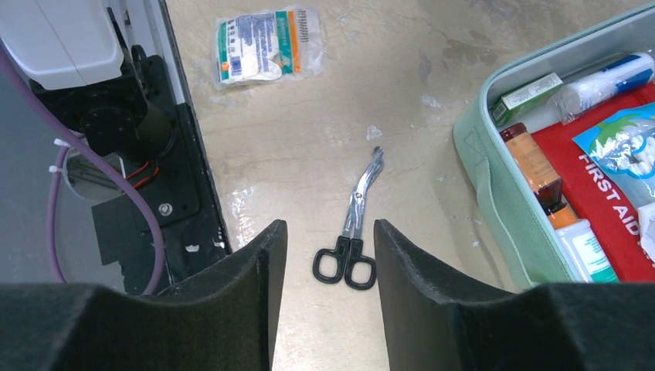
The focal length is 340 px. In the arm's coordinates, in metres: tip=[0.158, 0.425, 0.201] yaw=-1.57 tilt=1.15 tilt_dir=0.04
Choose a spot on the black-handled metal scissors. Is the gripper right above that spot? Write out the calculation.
Black-handled metal scissors: at (347, 253)
Going straight down, the gripper lands at: (350, 254)
Gap right in the image ~ -0.004 m
Gap up in the image ~ 0.002 m
Image right, in the arm's axes = (cos(yaw), sin(yaw)) = (cos(-1.57), sin(-1.57)) = (0.001, -1.000)
Image up, in the arm's axes = (-sin(yaw), cos(yaw)) = (1.000, 0.001)
Move = gap right * image right + gap up * image up = -0.004 * (0.001, -1.000) + 0.002 * (1.000, 0.001) = (0.002, 0.004) m
Target = tip + move = (0.158, 0.425) + (0.002, 0.004) = (0.160, 0.429) m
Distance to move = sqrt(0.002**2 + 0.004**2) = 0.004 m
Lined up (within 0.02 m)? 0.004 < 0.02, so yes
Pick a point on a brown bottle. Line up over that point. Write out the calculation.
Brown bottle: at (540, 174)
Going straight down, the gripper lands at: (350, 254)
Gap right in the image ~ 0.164 m
Gap up in the image ~ 0.062 m
Image right, in the arm's axes = (cos(yaw), sin(yaw)) = (cos(-1.57), sin(-1.57)) = (0.001, -1.000)
Image up, in the arm's axes = (-sin(yaw), cos(yaw)) = (1.000, 0.001)
Move = gap right * image right + gap up * image up = 0.164 * (0.001, -1.000) + 0.062 * (1.000, 0.001) = (0.062, -0.164) m
Target = tip + move = (0.158, 0.425) + (0.062, -0.164) = (0.220, 0.261) m
Distance to move = sqrt(0.062**2 + (-0.164)**2) = 0.175 m
Lined up already (within 0.02 m)? 0.175 >= 0.02, so no
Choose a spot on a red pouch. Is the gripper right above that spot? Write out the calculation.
Red pouch: at (599, 202)
Going straight down, the gripper lands at: (350, 254)
Gap right in the image ~ 0.227 m
Gap up in the image ~ 0.042 m
Image right, in the arm's axes = (cos(yaw), sin(yaw)) = (cos(-1.57), sin(-1.57)) = (0.001, -1.000)
Image up, in the arm's axes = (-sin(yaw), cos(yaw)) = (1.000, 0.001)
Move = gap right * image right + gap up * image up = 0.227 * (0.001, -1.000) + 0.042 * (1.000, 0.001) = (0.042, -0.227) m
Target = tip + move = (0.158, 0.425) + (0.042, -0.227) = (0.200, 0.198) m
Distance to move = sqrt(0.042**2 + (-0.227)**2) = 0.231 m
Lined up (within 0.02 m)? 0.231 >= 0.02, so no
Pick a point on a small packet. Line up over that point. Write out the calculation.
Small packet: at (266, 42)
Going straight down, the gripper lands at: (350, 254)
Gap right in the image ~ -0.092 m
Gap up in the image ~ 0.238 m
Image right, in the arm's axes = (cos(yaw), sin(yaw)) = (cos(-1.57), sin(-1.57)) = (0.001, -1.000)
Image up, in the arm's axes = (-sin(yaw), cos(yaw)) = (1.000, 0.001)
Move = gap right * image right + gap up * image up = -0.092 * (0.001, -1.000) + 0.238 * (1.000, 0.001) = (0.238, 0.092) m
Target = tip + move = (0.158, 0.425) + (0.238, 0.092) = (0.396, 0.517) m
Distance to move = sqrt(0.238**2 + 0.092**2) = 0.255 m
Lined up already (within 0.02 m)? 0.255 >= 0.02, so no
